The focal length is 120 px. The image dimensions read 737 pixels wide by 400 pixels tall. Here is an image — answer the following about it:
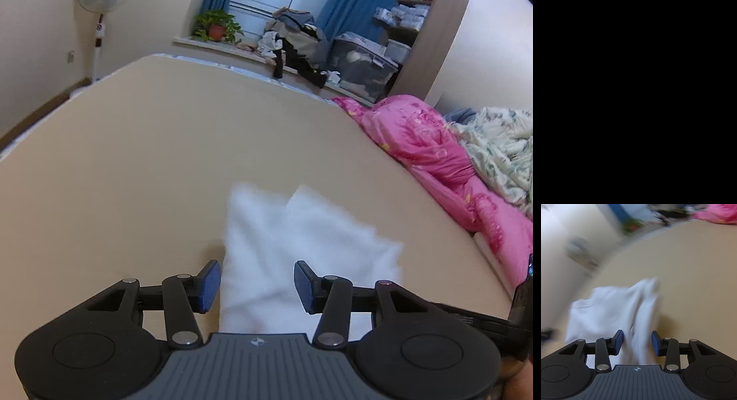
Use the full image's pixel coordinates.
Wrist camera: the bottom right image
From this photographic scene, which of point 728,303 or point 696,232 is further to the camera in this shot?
point 696,232

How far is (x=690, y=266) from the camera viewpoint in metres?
0.385

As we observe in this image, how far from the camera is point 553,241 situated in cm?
135.6

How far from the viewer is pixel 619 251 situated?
1254 mm

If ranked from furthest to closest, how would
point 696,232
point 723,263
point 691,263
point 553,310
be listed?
point 553,310 > point 696,232 > point 691,263 > point 723,263

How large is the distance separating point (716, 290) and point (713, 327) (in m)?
0.112

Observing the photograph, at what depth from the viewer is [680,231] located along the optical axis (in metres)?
0.794

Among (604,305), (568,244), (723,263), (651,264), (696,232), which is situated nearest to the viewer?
(604,305)

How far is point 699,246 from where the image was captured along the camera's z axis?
0.472 m

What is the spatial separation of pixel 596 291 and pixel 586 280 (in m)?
1.934

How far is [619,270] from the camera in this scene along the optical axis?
0.716 m

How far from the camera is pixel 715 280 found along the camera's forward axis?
0.278 metres

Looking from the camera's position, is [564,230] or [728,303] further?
[564,230]

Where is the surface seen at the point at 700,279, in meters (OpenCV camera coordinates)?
(0.184, -0.068, 0.312)

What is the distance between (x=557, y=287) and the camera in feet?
4.560

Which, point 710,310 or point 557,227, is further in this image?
point 557,227

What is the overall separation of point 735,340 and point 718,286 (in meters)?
0.160

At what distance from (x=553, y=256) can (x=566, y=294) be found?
2.096ft

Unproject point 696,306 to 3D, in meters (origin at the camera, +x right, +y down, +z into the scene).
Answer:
(0.135, 0.011, 0.256)

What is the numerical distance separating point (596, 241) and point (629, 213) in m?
0.947

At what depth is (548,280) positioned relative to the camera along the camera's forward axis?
49.51 inches

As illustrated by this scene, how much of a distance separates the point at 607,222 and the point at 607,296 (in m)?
1.931

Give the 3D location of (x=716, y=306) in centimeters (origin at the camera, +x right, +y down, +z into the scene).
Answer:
(17.6, 0.9, 22.6)
